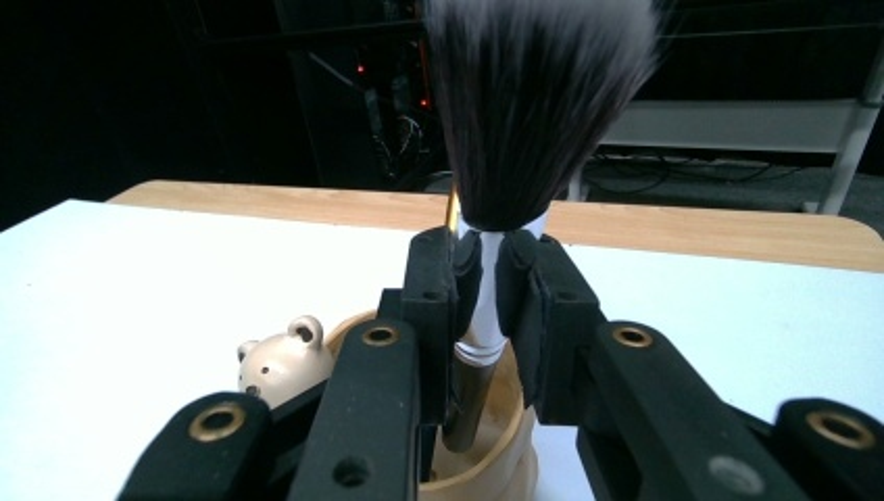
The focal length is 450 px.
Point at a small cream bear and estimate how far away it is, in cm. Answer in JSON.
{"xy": [278, 362], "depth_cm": 11.7}
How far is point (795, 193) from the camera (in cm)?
164.7
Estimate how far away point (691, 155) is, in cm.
187.0
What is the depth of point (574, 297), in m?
0.08
